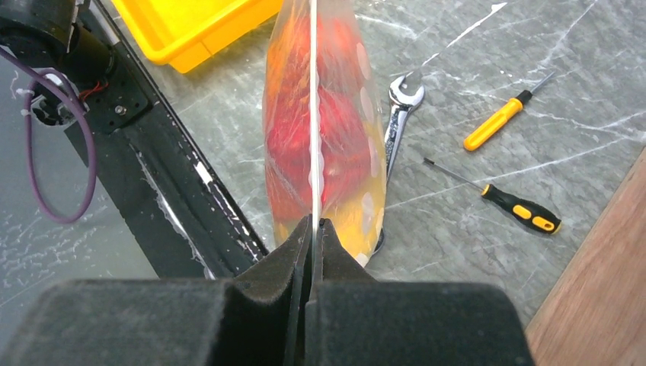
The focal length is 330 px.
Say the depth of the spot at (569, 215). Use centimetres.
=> Roughly 36.9 centimetres
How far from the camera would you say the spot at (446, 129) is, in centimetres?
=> Roughly 39.9 centimetres
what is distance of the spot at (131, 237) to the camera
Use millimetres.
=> Roughly 401 millimetres
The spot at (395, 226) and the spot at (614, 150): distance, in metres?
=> Roughly 0.268 metres
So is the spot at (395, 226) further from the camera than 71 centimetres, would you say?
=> No
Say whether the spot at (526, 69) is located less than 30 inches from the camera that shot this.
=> Yes
